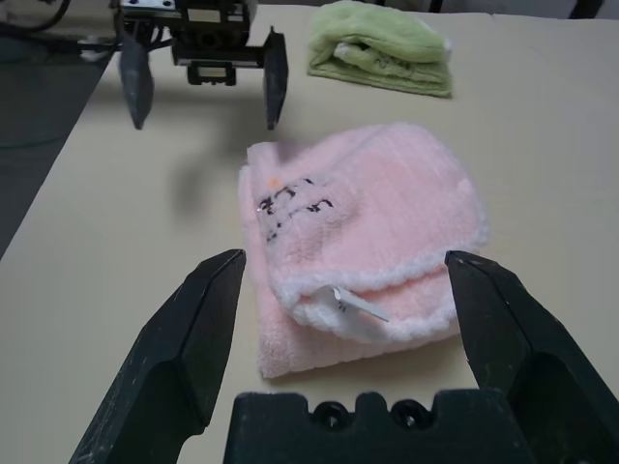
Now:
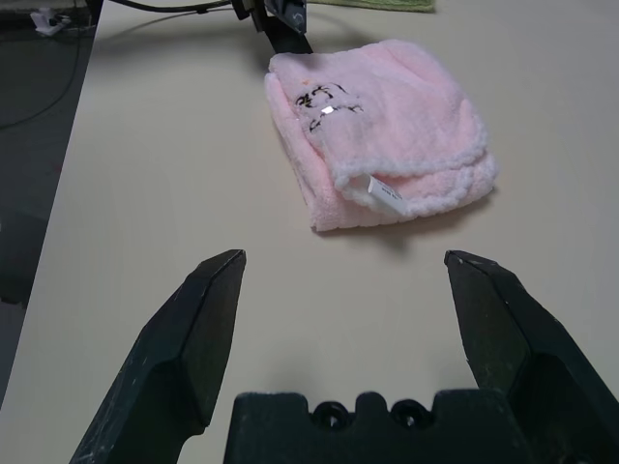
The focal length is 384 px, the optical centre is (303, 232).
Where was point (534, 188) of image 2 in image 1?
hidden
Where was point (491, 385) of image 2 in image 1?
on the gripper
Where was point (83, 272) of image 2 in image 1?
out of view
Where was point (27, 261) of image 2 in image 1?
out of view
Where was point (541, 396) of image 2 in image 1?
on the gripper
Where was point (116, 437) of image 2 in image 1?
on the gripper
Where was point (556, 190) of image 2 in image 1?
hidden
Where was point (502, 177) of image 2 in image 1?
hidden
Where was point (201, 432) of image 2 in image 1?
on the gripper
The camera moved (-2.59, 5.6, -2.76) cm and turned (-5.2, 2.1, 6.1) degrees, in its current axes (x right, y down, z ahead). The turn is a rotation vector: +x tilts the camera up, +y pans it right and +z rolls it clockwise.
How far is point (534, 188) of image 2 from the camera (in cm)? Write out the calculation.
In image 1: hidden, so can't triangulate
Estimated depth ~ 25.5 cm
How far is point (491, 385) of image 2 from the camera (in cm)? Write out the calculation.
In image 1: it moves with the camera, so can't triangulate
Estimated depth ~ 9.0 cm
